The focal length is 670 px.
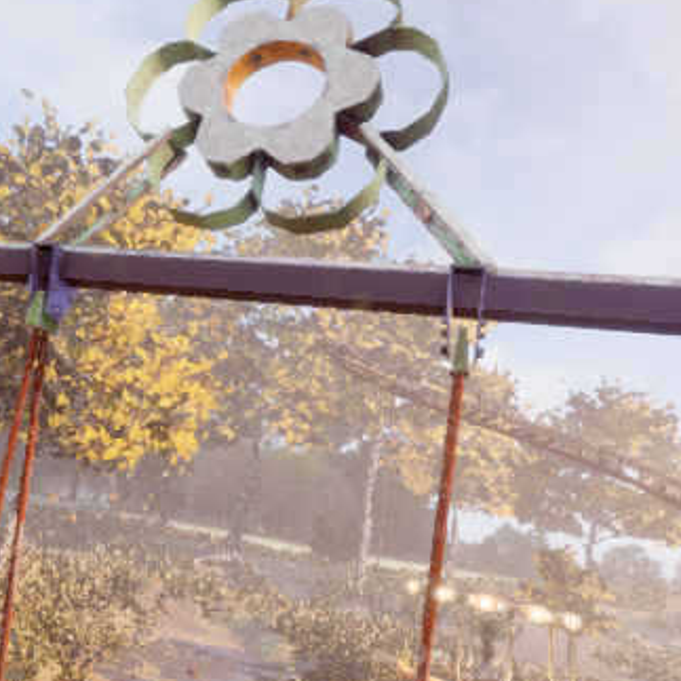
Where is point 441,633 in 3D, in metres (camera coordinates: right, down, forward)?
(6.93, 21.82, 56.05)

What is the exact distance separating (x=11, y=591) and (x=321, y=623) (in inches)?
1680

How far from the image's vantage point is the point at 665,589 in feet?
253

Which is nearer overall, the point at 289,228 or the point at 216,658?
the point at 289,228

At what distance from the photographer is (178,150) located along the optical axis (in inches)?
97.5

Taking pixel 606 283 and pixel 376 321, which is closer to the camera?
pixel 606 283

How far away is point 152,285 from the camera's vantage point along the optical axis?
2.20m

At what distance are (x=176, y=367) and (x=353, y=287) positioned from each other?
24.2 m

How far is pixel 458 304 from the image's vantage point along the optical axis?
203cm

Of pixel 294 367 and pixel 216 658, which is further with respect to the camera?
pixel 294 367

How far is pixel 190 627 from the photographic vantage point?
4195 cm

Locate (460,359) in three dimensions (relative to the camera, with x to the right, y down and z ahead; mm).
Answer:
(309, 41, 1963)

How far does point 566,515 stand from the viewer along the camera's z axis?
7318cm

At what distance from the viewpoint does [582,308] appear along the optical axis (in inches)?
77.9

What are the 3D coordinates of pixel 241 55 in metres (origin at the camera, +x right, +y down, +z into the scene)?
(-0.38, -1.08, 2.43)

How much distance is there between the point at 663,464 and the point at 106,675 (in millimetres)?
68701

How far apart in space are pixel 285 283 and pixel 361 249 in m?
75.7

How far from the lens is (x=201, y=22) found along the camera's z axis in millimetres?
2640

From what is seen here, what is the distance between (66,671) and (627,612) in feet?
201

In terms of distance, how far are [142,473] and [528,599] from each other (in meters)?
35.5

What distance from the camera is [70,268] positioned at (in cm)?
224

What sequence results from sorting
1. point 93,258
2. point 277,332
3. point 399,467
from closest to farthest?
point 93,258 → point 277,332 → point 399,467

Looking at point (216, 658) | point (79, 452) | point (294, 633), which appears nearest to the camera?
point (79, 452)
